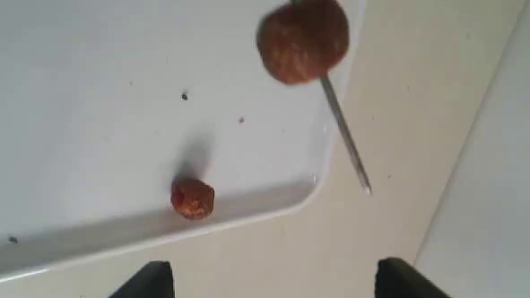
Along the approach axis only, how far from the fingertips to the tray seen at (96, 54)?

11.5 cm.

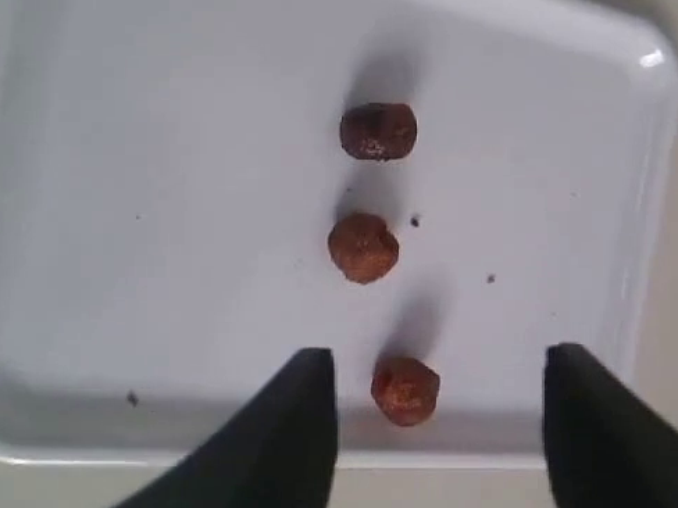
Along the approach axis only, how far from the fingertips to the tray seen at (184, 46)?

13.6 cm.

